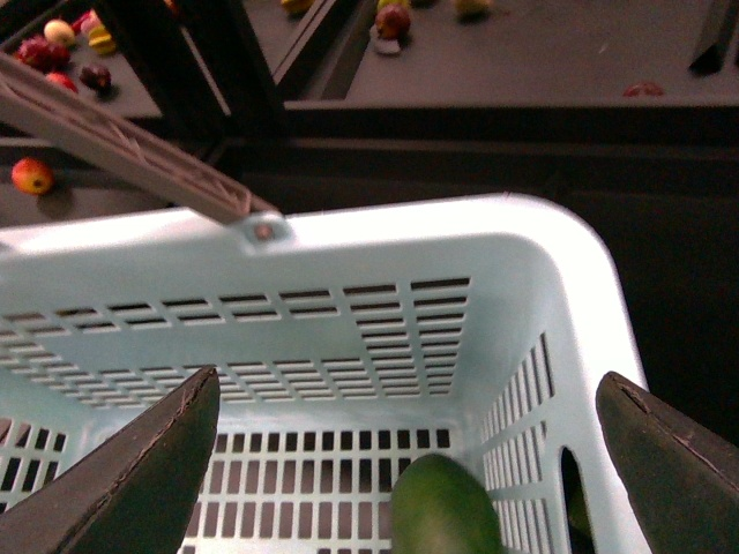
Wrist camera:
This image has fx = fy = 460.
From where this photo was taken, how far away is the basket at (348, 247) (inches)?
Around 7 inches.
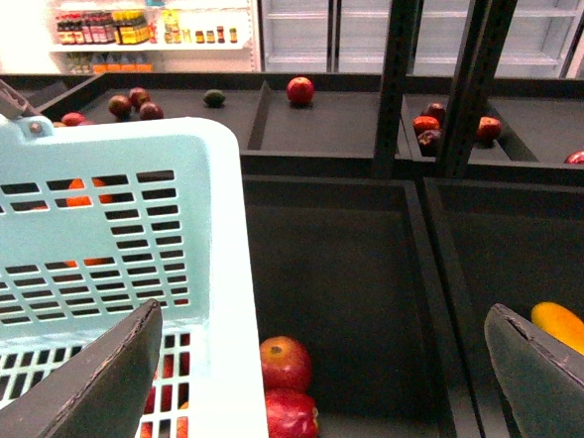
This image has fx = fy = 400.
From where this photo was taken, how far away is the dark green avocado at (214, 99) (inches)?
Around 55 inches.
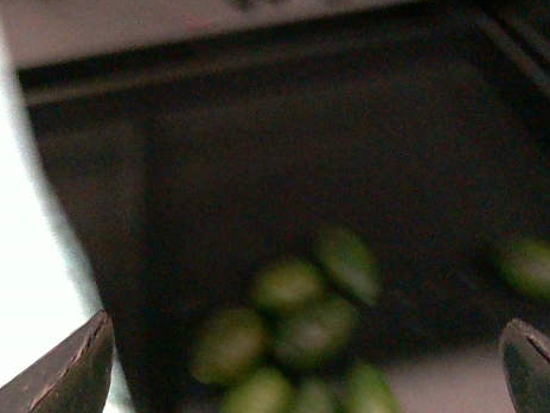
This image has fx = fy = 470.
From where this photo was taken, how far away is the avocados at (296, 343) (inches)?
Around 19 inches.
